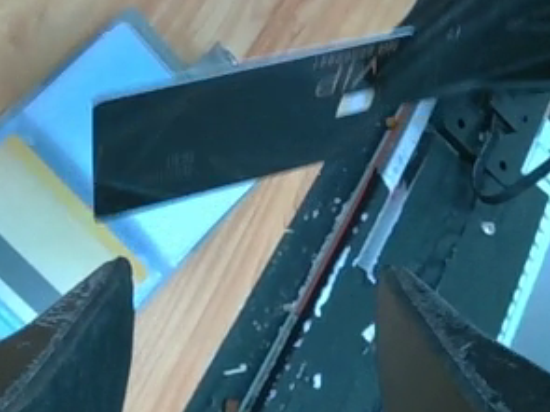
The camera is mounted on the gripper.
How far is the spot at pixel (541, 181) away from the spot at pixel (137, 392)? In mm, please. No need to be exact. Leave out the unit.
299
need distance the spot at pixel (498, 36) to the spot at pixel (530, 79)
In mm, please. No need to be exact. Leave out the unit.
26
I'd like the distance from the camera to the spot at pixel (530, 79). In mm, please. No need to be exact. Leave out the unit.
226
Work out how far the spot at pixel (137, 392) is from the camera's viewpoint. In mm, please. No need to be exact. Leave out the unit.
360
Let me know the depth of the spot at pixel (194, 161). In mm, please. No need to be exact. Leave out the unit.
207
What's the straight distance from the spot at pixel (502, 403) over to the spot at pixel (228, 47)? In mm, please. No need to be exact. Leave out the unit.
345
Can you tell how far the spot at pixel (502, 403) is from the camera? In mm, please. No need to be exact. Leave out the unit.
84
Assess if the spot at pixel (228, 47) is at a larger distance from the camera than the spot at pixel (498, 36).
Yes.
